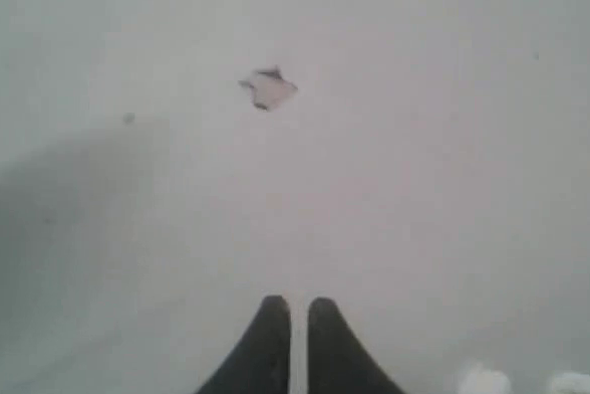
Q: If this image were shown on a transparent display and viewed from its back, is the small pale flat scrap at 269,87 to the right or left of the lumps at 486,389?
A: right
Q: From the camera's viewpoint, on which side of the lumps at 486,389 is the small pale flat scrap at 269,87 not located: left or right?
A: right
